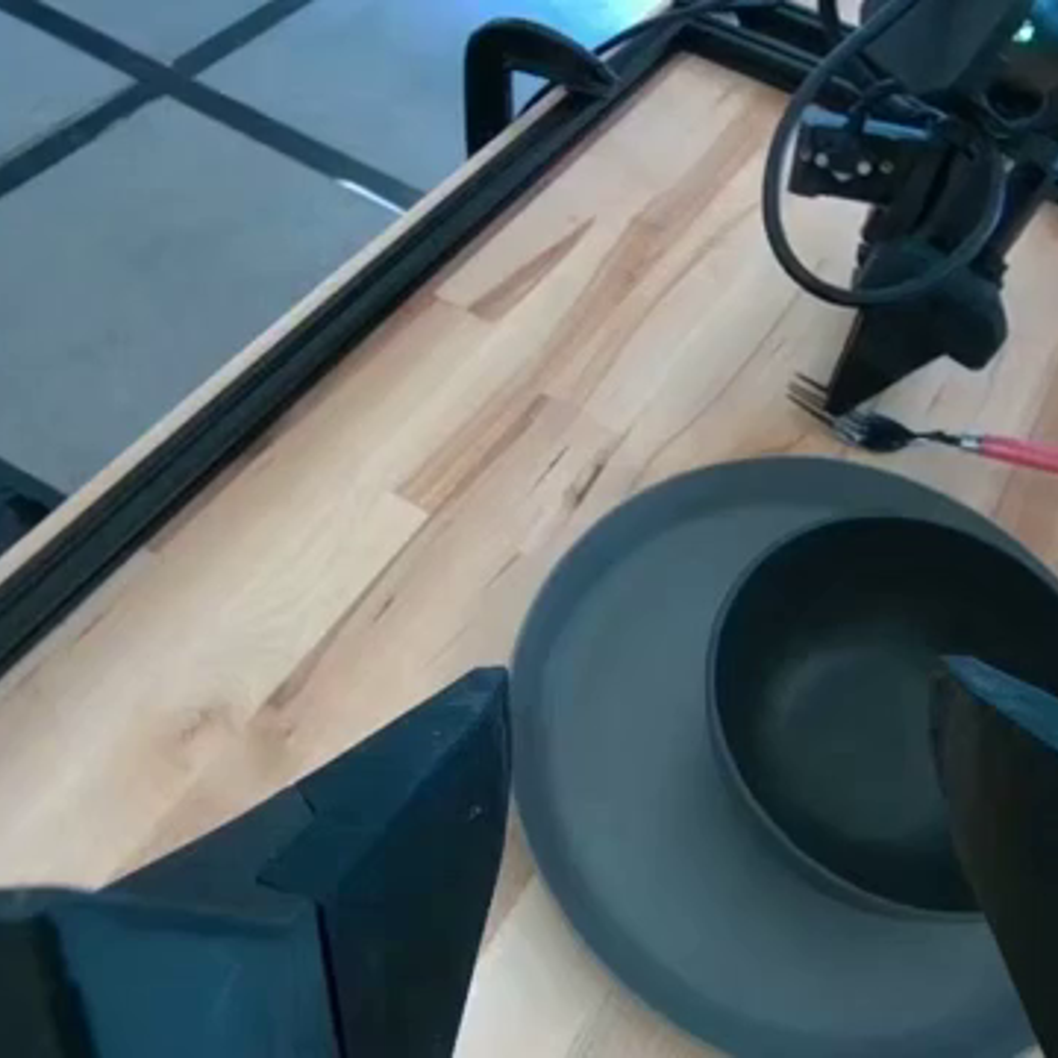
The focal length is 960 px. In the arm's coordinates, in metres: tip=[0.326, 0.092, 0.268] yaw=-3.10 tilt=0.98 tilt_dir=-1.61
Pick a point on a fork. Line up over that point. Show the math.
Fork: at (871, 430)
Going straight down, the gripper lands at: (572, 1055)
Offset right in the picture ≈ 0.142 m
Offset up in the picture ≈ 0.283 m
Picture right, in the arm's axes = (cos(yaw), sin(yaw)) = (cos(-3.10), sin(-3.10)) = (-0.999, -0.042)
Picture up, in the arm's axes = (-sin(yaw), cos(yaw)) = (0.042, -0.999)
Move = offset right * picture right + offset up * picture up = 0.142 * (-0.999, -0.042) + 0.283 * (0.042, -0.999) = (-0.130, -0.289) m
Target = tip + move = (0.326, 0.092) + (-0.130, -0.289) = (0.196, -0.197) m
Distance to move = sqrt((-0.130)^2 + (-0.289)^2) = 0.317 m
Lined up before the move (within 0.02 m)? 0.317 >= 0.02, so no
